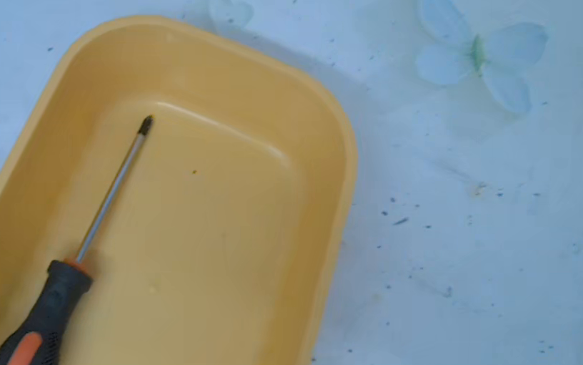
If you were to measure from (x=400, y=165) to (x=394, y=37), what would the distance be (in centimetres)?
9.7

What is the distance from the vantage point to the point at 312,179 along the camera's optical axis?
0.299 meters

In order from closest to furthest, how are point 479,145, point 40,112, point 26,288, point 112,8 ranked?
point 40,112
point 26,288
point 112,8
point 479,145

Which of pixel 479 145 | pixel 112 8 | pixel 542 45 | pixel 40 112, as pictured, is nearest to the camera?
pixel 40 112

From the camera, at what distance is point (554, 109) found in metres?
0.384

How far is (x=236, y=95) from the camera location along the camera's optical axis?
0.291 metres

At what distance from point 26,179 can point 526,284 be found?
0.307 m

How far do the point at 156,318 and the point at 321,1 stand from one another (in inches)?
9.68

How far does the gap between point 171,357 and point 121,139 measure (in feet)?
0.418

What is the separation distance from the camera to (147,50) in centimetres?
27.0

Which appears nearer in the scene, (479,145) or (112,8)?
(112,8)

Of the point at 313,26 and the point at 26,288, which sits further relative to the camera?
the point at 313,26

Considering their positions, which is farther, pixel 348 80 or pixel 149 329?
pixel 348 80

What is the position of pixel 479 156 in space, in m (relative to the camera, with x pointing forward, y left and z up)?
(0.356, -0.125, 0.016)

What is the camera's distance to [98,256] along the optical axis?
0.876ft

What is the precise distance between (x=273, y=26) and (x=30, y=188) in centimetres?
20.3

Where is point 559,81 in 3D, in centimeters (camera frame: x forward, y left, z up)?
(39.4, -19.3, 6.9)

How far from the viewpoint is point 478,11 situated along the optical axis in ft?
1.310

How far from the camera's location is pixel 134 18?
0.253m

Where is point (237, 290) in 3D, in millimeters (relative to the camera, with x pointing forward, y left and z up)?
(281, 34, -60)

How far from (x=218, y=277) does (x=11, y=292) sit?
11.5 cm

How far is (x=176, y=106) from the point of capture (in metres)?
0.305

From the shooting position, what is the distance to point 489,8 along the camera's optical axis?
403 mm
